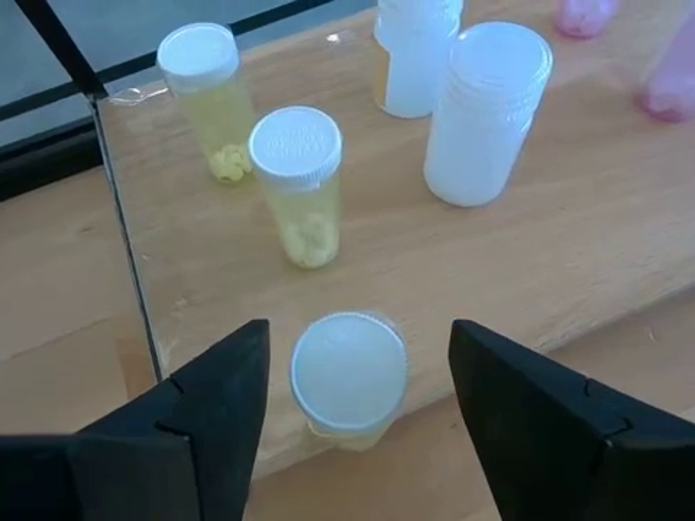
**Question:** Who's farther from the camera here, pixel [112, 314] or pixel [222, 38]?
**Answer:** pixel [112, 314]

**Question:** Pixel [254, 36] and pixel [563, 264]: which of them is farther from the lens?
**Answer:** pixel [254, 36]

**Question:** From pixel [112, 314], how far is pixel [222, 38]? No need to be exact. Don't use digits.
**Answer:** fourteen centimetres

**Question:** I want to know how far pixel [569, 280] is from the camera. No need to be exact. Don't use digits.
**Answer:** eighteen centimetres

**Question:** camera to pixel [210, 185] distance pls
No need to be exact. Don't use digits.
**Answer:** twenty centimetres

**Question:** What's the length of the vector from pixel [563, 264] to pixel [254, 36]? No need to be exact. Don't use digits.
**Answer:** one hundred sixty-four centimetres

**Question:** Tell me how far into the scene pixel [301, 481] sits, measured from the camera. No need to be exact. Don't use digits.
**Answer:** nineteen centimetres

